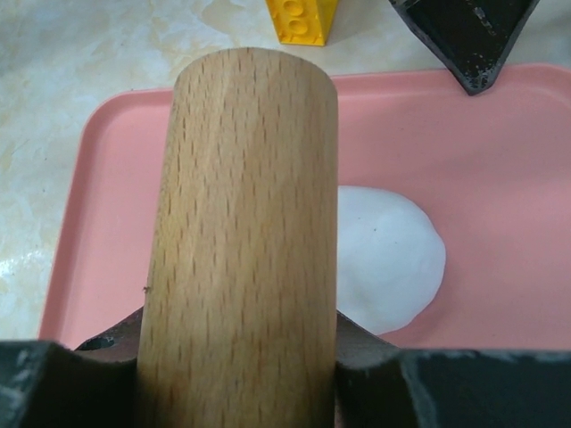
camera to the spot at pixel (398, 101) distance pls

Looks like 0.235 m.

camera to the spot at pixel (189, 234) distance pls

Looks like 0.062 m.

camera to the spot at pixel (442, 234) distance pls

Looks like 0.210 m.

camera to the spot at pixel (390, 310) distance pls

Looks like 0.185 m.

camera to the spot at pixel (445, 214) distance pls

Looks like 0.212 m.

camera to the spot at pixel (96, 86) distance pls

Looks like 0.287 m.

